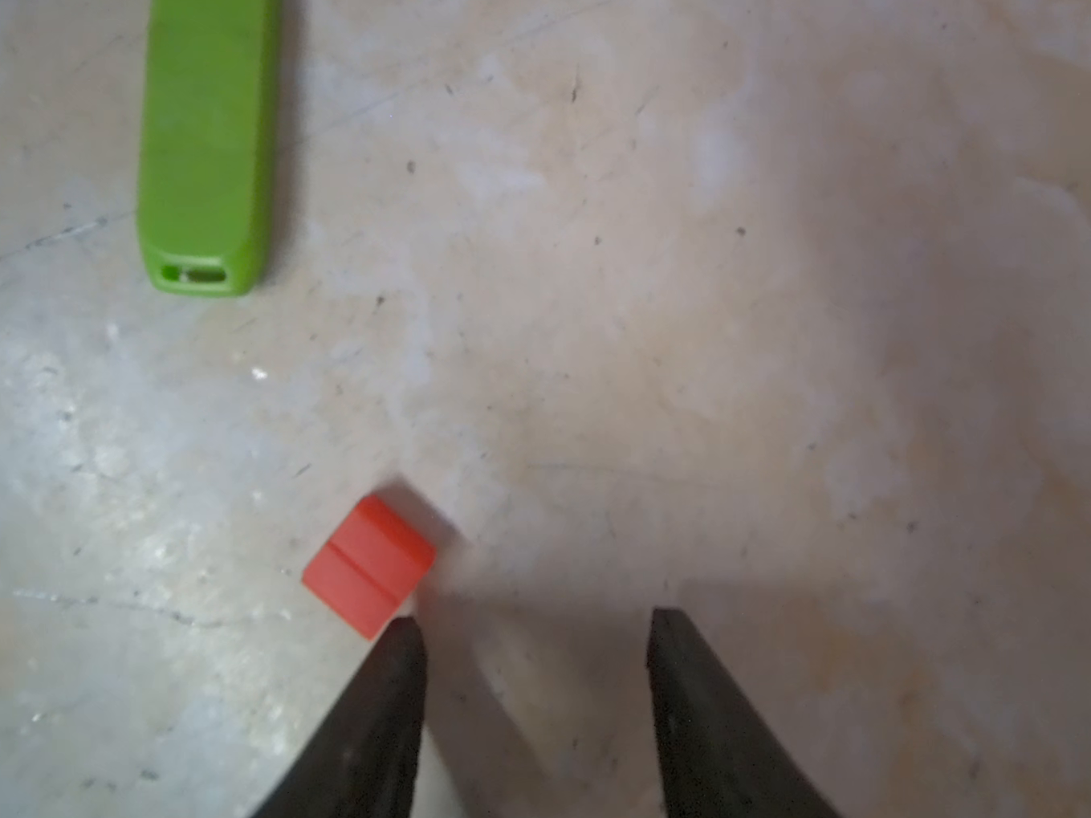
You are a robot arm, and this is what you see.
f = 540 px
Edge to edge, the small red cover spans 17 mm.
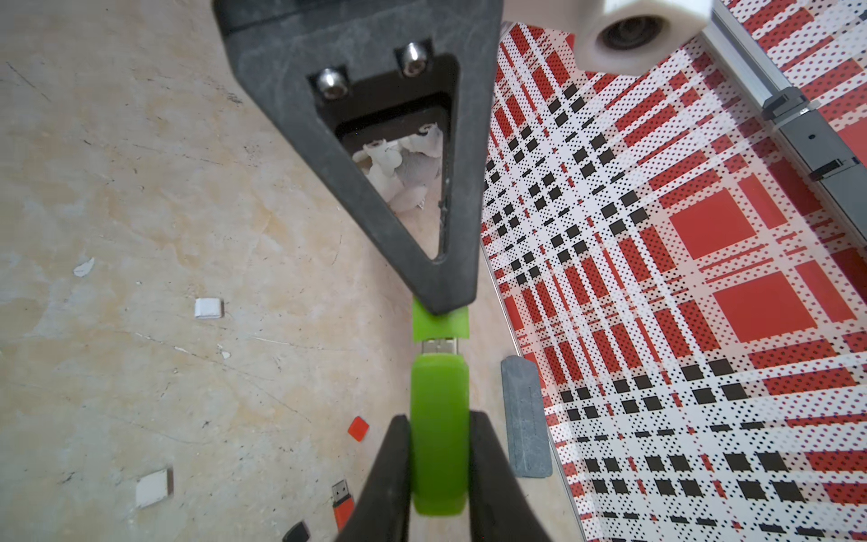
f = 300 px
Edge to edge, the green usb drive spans 17 mm.
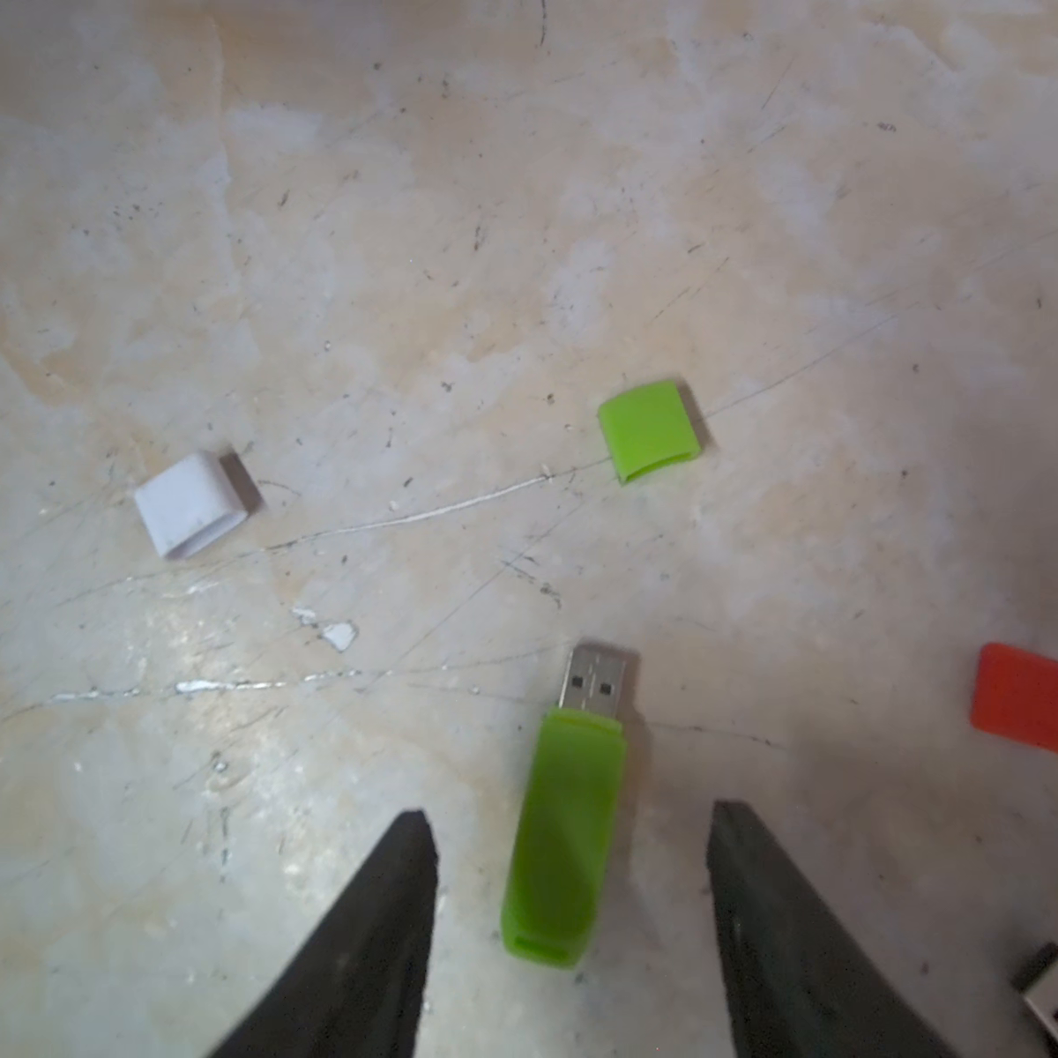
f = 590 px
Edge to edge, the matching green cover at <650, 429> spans 19 mm.
